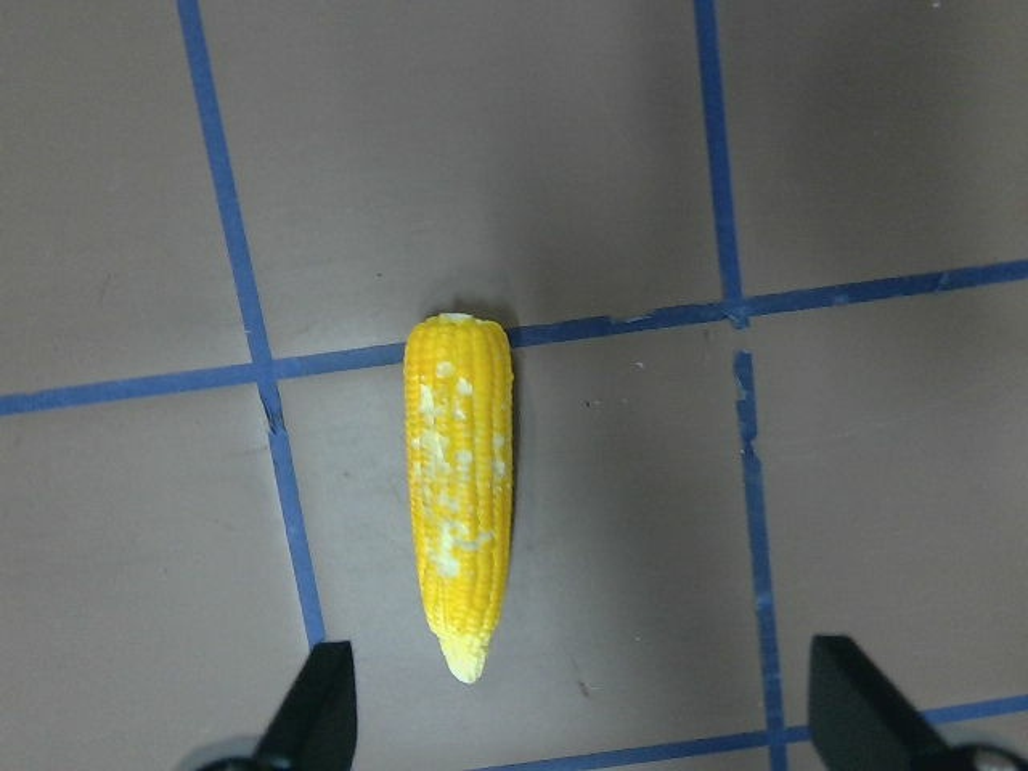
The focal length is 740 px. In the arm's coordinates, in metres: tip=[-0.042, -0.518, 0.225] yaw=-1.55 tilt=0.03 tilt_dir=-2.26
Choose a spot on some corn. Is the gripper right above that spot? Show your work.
Corn: at (458, 378)
Where the gripper would land: (535, 443)
Offset right in the picture ≈ -0.035 m
Offset up in the picture ≈ 0.040 m
Picture right, in the arm's axes = (cos(yaw), sin(yaw)) = (cos(-1.55), sin(-1.55)) = (0.021, -1.000)
Picture up, in the arm's axes = (-sin(yaw), cos(yaw)) = (1.000, 0.021)
Move = offset right × picture right + offset up × picture up = -0.035 × (0.021, -1.000) + 0.040 × (1.000, 0.021) = (0.039, 0.036) m
Goal = tip + move = (-0.042, -0.518) + (0.039, 0.036) = (-0.003, -0.482) m
Distance to move = √(0.039² + 0.036²) = 0.053 m
Lined up (within 0.02 m)? 0.053 ≥ 0.02, so no
